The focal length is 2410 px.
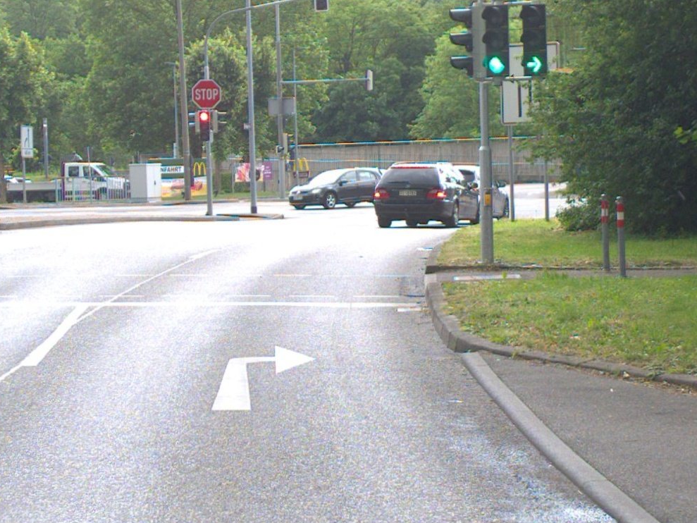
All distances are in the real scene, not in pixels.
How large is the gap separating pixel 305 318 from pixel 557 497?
476 inches

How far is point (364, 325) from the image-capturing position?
2295 cm

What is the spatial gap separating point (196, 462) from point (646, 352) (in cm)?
540

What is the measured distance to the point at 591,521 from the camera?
11098 mm

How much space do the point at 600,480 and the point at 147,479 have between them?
2.29 metres

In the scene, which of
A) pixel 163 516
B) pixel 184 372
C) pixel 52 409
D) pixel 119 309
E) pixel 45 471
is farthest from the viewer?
pixel 119 309

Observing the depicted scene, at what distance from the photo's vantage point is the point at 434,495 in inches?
467

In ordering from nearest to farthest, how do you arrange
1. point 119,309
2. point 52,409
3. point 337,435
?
point 337,435, point 52,409, point 119,309

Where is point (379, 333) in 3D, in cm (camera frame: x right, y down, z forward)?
(28, 65, 2202)

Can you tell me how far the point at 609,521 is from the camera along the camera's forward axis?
10.9 metres

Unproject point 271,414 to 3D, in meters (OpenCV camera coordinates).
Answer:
(-0.49, 0.97, 15.41)

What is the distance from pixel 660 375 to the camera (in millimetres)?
16418

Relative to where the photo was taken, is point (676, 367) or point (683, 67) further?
point (683, 67)

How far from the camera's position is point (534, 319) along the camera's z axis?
20307mm

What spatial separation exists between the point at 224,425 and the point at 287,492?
3.03m

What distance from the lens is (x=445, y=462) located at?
13.1 m

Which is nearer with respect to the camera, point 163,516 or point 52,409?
point 163,516

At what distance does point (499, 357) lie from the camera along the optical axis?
18.5 meters

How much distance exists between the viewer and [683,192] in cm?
3819

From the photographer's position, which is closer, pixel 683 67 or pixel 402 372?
pixel 402 372

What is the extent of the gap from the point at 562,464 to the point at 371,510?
182 cm

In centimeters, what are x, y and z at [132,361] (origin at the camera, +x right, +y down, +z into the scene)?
(-172, 79, 1911)

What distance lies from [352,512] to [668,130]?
2874cm
